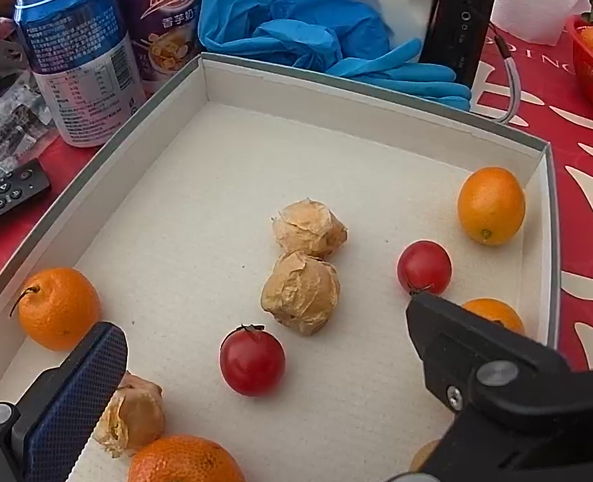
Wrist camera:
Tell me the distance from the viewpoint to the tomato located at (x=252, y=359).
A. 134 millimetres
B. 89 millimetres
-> A.
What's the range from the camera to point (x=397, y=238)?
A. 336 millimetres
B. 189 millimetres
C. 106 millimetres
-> B.
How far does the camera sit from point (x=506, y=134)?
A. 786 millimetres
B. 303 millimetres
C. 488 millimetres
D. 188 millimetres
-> D.
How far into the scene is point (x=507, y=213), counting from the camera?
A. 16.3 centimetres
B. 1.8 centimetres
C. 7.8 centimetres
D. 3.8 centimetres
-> A.
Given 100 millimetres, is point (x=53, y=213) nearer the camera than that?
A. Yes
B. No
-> B.
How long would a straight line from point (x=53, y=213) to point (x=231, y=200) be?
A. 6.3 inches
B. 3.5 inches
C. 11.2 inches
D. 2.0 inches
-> B.
